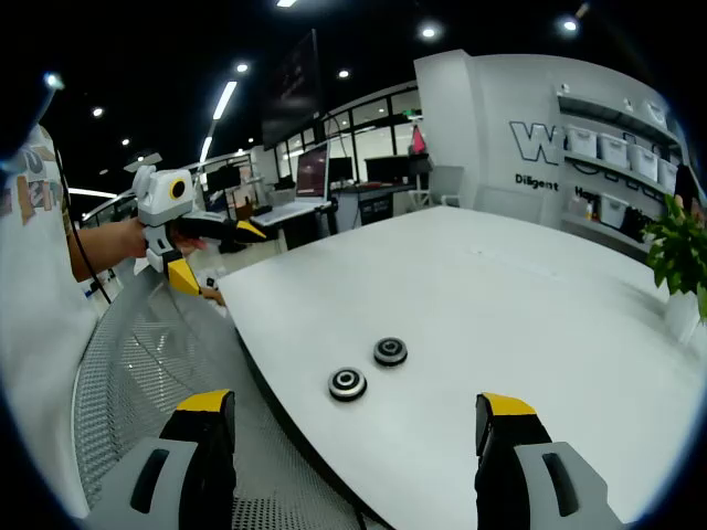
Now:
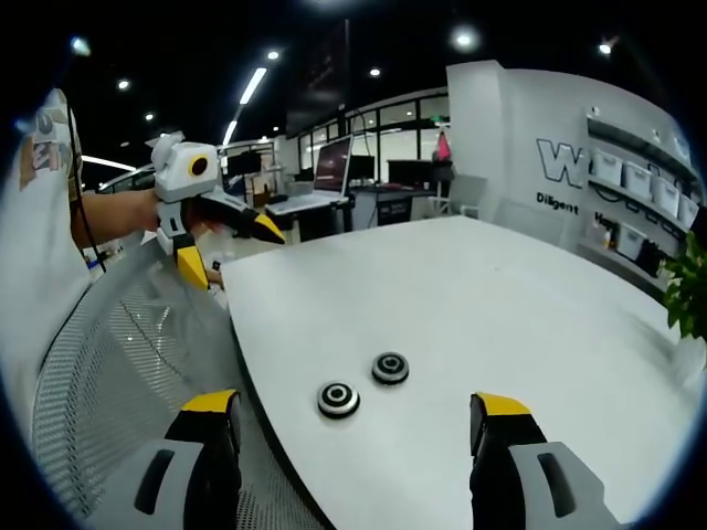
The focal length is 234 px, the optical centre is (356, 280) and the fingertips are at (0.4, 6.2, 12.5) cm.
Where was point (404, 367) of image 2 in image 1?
[403, 349]
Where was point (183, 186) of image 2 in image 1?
[166, 209]
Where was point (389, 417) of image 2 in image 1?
[393, 397]
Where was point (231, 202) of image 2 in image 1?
[213, 217]
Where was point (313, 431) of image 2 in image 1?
[328, 415]
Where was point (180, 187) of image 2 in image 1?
[163, 210]
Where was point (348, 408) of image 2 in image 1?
[357, 390]
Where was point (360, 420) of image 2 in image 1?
[368, 401]
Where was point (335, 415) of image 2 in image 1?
[346, 398]
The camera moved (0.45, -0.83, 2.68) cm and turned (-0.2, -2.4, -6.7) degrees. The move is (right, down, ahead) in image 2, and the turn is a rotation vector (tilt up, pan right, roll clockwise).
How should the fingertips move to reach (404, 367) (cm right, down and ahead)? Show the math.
Same point in image 1: (403, 349)
Lens distortion: too large to triangulate
Estimated depth ≈ 25.0 cm
Right of the camera ≈ 5.5 cm
Down from the camera ≈ 9.9 cm
From the fingertips = (right, down, depth) − fingertips = (5.5, 9.9, 25.0) − (0.4, 6.2, 12.5) = (5.1, 3.7, 12.5) cm
Between the fingers? no
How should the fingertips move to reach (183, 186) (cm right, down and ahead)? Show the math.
Same point in image 1: (166, 209)
Lens distortion: too large to triangulate
Estimated depth ≈ 19.0 cm
Right of the camera ≈ -19.0 cm
Down from the camera ≈ -10.4 cm
From the fingertips = (right, down, depth) − fingertips = (-19.0, -10.4, 19.0) − (0.4, 6.2, 12.5) = (-19.4, -16.6, 6.5) cm
Between the fingers? no
